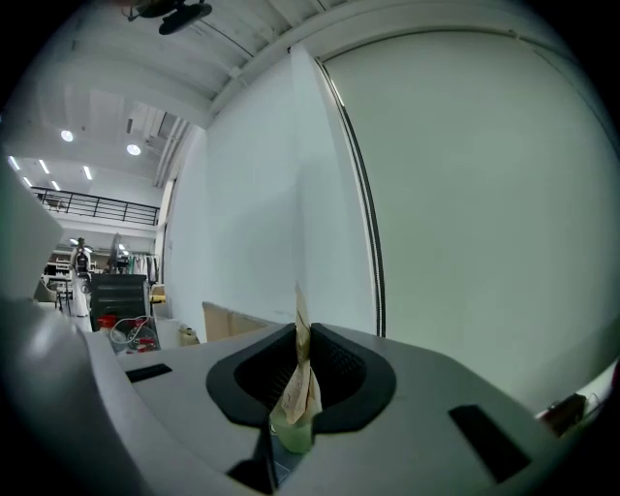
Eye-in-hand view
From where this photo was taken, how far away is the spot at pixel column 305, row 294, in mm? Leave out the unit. 296
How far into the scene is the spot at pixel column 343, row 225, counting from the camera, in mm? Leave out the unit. 251
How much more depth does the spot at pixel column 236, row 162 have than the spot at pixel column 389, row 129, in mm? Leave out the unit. 199
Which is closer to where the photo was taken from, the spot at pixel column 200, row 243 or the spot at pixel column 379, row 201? spot at pixel column 379, row 201
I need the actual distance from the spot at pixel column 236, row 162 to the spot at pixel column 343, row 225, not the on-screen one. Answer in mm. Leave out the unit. 609
